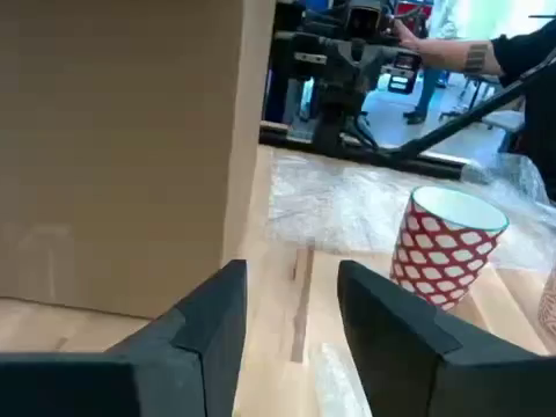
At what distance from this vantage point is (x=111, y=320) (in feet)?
0.98

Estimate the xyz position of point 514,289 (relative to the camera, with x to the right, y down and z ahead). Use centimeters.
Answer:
(27.2, 9.3, 43.9)

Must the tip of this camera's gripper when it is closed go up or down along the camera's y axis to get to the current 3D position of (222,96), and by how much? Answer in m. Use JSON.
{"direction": "up", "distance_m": 0.086}

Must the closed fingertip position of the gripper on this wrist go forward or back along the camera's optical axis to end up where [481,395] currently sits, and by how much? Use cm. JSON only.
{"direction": "back", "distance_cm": 6.0}

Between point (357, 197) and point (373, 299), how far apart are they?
528 mm

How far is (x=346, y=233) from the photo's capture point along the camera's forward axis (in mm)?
489

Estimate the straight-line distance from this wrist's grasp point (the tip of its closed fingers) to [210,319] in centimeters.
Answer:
4.5

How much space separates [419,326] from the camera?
6.8cm

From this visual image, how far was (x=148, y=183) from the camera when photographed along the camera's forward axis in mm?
244

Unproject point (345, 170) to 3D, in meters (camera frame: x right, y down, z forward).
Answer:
(0.122, -0.068, 0.691)

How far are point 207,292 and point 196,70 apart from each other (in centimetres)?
16.6

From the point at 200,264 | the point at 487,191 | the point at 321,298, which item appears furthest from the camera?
the point at 487,191

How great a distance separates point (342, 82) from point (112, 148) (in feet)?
1.19

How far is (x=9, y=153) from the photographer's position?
23.5 centimetres

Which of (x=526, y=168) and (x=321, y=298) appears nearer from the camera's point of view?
(x=321, y=298)

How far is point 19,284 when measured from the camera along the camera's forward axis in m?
0.29

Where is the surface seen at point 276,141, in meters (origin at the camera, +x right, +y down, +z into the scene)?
(-0.005, -0.135, 0.768)

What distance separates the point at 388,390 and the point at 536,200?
2.541 feet

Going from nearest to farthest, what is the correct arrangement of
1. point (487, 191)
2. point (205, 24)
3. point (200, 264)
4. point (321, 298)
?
point (205, 24) < point (200, 264) < point (321, 298) < point (487, 191)

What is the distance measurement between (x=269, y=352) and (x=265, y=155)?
0.45 metres

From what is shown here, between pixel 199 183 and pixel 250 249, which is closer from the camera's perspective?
pixel 199 183

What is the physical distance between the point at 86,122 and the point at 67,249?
102 millimetres

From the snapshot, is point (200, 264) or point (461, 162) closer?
point (200, 264)

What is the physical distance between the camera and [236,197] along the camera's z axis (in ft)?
0.99

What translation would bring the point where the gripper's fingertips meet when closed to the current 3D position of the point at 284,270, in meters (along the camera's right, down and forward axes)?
(0.000, 0.045, 0.286)

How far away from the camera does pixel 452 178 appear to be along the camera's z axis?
74.2cm

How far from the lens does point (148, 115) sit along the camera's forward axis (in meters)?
0.22
